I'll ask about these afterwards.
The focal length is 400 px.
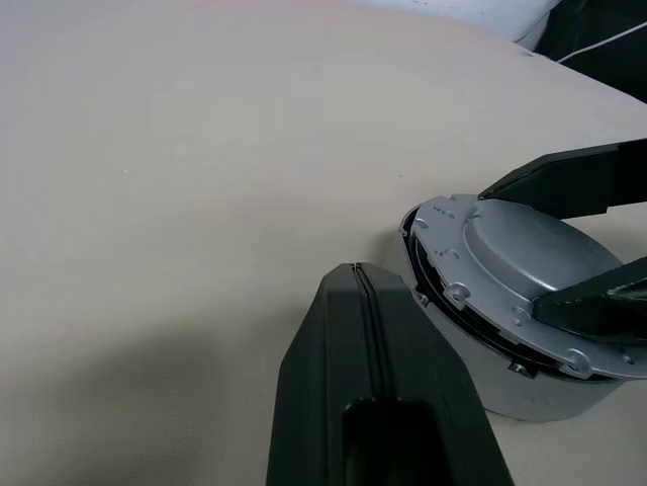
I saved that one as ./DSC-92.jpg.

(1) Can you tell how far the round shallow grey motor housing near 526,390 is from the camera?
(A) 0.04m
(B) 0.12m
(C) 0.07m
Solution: (B) 0.12m
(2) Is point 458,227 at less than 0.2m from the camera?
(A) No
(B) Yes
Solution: (B) Yes
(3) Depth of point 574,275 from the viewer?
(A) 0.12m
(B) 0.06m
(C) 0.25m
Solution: (A) 0.12m
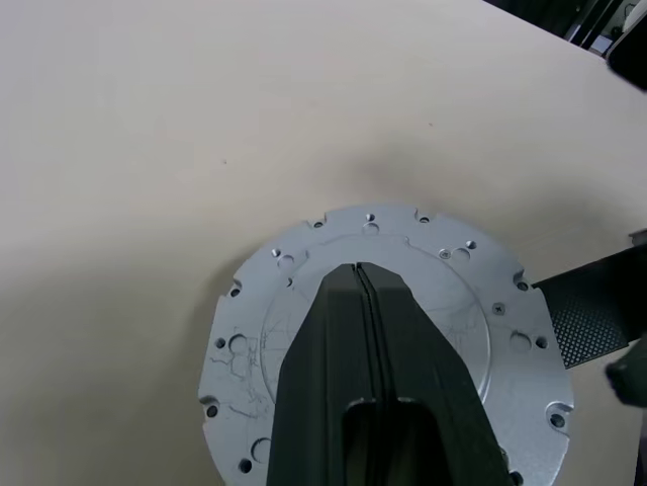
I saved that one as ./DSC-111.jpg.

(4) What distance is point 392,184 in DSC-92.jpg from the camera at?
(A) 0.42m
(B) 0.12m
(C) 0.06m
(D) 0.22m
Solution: (D) 0.22m
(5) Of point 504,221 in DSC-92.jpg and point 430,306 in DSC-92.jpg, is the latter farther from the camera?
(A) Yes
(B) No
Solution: (B) No
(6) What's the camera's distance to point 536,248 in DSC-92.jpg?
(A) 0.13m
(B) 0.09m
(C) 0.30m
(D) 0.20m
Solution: (A) 0.13m
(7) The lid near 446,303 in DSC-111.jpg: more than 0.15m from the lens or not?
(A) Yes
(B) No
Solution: (B) No
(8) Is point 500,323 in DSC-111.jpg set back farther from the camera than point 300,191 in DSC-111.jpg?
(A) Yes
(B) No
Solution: (B) No
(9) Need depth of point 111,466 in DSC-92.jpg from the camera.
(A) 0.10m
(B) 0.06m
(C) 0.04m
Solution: (A) 0.10m
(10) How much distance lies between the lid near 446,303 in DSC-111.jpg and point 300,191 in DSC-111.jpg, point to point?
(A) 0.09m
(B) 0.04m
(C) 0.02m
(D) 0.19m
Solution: (A) 0.09m
